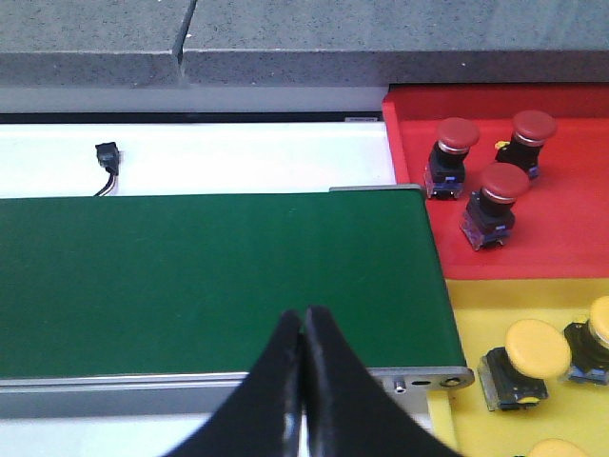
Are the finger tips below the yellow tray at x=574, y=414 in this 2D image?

no

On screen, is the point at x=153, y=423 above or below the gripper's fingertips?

below

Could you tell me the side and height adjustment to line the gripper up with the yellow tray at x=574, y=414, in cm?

right by 18.8; down by 17.5

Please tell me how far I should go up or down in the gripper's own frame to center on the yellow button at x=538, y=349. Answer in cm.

down by 10.4

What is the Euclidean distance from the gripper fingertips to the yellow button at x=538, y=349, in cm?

22.4

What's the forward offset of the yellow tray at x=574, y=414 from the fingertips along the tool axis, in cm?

16.6

